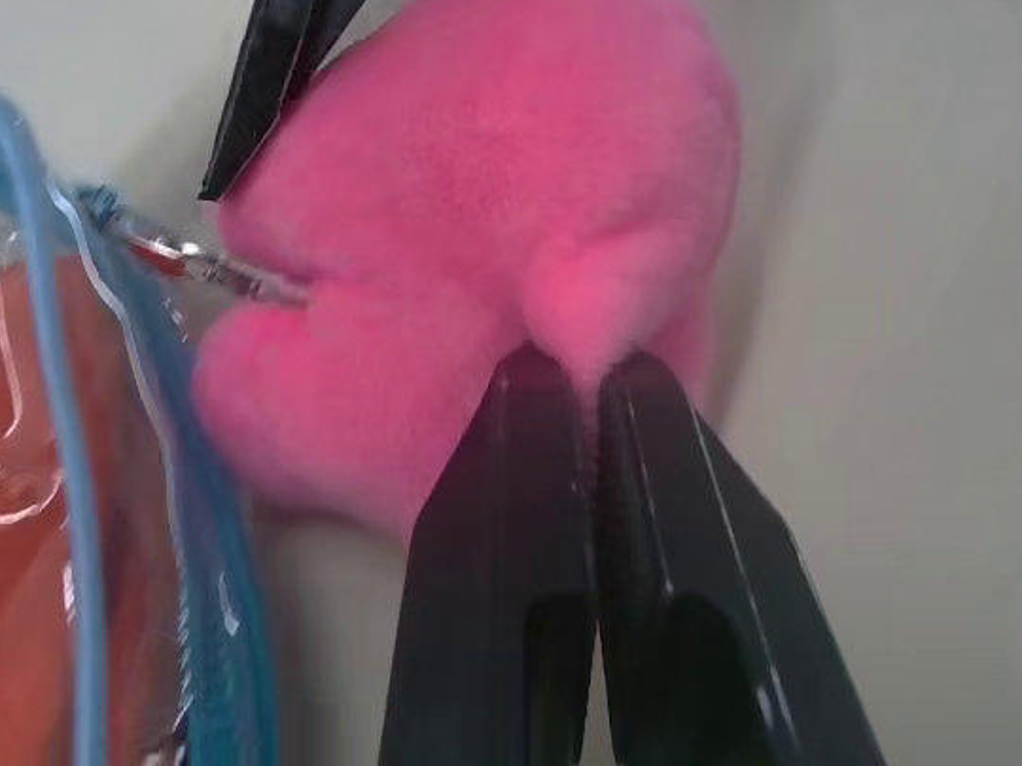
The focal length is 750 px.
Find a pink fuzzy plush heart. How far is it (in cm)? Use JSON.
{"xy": [487, 199], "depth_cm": 9.5}
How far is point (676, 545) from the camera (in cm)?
6.2
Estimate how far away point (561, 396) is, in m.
0.077
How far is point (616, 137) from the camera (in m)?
0.090
